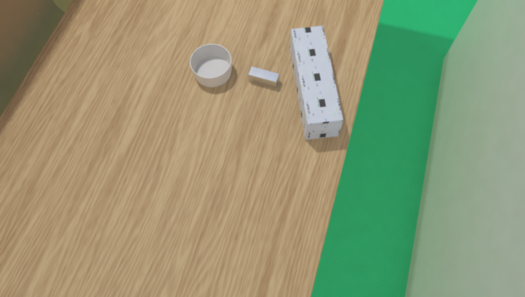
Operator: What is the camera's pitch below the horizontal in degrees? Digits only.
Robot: 65
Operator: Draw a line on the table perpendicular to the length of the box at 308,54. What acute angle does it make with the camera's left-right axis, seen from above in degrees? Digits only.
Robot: 4
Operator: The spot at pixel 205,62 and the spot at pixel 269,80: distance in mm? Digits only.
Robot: 142
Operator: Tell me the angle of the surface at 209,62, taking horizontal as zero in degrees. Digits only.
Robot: 0
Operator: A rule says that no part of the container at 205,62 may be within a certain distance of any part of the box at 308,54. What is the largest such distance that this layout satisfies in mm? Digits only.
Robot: 120
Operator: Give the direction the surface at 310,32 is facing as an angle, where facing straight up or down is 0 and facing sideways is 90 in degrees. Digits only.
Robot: 0
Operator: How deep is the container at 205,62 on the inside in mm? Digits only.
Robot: 34
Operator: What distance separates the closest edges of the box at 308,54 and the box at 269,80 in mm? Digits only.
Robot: 31
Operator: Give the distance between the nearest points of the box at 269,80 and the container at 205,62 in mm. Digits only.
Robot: 36
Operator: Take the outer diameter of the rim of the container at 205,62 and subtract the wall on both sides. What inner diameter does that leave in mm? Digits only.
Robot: 77
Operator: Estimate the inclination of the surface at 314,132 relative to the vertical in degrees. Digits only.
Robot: 0
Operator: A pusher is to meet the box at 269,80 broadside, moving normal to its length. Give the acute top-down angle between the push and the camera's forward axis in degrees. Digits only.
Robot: 18
